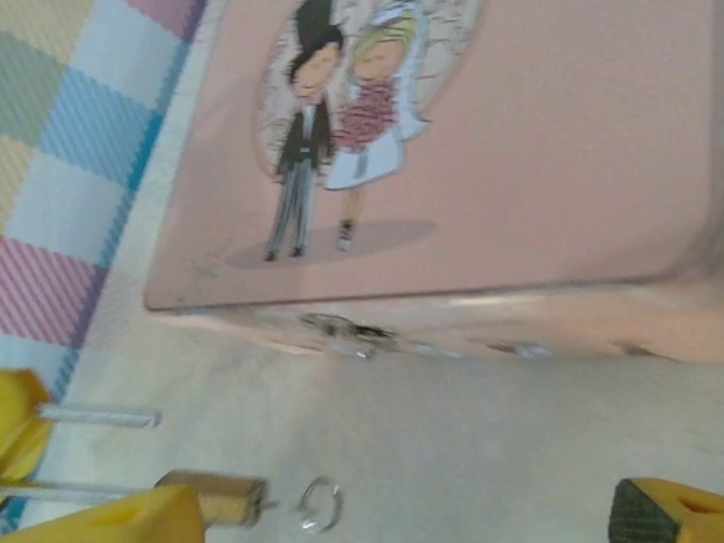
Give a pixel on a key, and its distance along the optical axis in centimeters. (317, 503), 27.5 cm
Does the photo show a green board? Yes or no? No
